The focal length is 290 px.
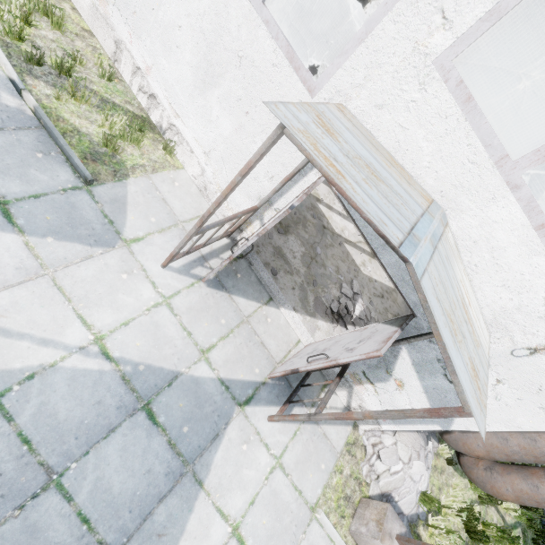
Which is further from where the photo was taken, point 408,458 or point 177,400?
point 408,458

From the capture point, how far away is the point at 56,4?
202 inches

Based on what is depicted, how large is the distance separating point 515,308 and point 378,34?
337 centimetres

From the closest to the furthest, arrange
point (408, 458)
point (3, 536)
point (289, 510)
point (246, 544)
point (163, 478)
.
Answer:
1. point (3, 536)
2. point (163, 478)
3. point (246, 544)
4. point (289, 510)
5. point (408, 458)

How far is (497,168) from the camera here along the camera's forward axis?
2881mm

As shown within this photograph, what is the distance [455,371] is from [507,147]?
19.8m

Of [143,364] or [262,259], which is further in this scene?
[262,259]

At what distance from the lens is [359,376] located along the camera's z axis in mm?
5121

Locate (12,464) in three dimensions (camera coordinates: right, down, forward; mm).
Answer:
(-2479, 1841, 2781)

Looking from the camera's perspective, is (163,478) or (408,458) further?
(408,458)

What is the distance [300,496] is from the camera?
4398 millimetres

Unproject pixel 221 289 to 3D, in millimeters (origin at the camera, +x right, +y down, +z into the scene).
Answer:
(-869, 290, 4969)

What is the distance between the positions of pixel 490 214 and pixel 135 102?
5972 millimetres

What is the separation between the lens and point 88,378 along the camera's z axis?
3.38 metres

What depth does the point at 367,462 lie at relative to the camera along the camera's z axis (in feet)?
17.8

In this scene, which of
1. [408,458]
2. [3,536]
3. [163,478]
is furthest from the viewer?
[408,458]

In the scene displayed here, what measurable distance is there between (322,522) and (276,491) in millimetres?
956

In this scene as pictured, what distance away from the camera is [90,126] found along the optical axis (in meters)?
4.63

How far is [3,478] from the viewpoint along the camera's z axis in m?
2.71

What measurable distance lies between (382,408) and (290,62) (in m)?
5.60

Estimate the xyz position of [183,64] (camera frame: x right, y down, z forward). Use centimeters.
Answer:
(-139, -324, 454)

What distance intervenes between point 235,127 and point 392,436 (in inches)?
253

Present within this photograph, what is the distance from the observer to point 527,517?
8.23 meters
